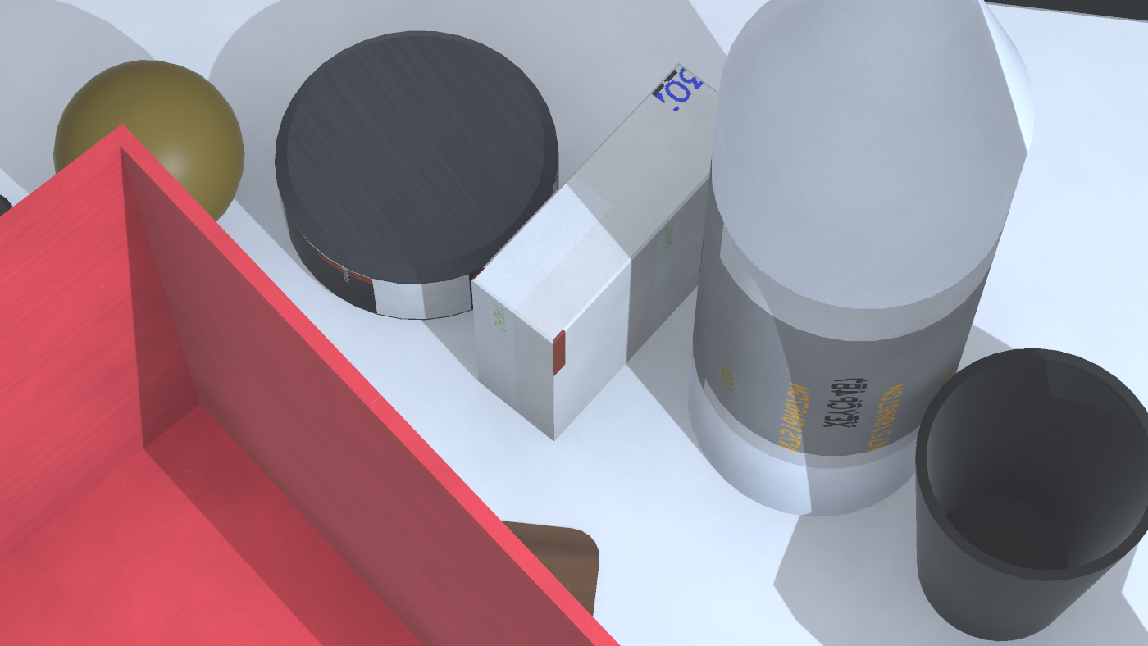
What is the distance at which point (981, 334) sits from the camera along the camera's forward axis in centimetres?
86.0

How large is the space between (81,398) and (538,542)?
5.58 inches

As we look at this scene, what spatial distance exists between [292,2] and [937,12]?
0.340 m

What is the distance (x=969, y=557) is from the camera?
0.744 metres

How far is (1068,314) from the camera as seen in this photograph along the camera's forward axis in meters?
0.862

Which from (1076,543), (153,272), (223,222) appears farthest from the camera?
(223,222)

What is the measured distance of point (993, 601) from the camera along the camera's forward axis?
0.773 meters

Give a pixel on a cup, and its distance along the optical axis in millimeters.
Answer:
(1027, 489), 827 millimeters

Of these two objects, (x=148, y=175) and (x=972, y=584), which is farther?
(x=972, y=584)

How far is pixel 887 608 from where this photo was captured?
824 millimetres

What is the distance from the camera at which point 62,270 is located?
71.9cm

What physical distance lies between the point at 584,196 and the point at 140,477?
0.523 ft

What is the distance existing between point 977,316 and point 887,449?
0.277ft

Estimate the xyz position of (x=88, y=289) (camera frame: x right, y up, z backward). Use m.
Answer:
(-0.126, 0.009, -0.738)

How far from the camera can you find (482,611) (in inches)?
28.20

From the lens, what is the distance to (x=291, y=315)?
2.213ft

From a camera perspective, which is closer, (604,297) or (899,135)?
(899,135)

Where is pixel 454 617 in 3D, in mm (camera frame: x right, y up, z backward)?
(-32, -78, -751)
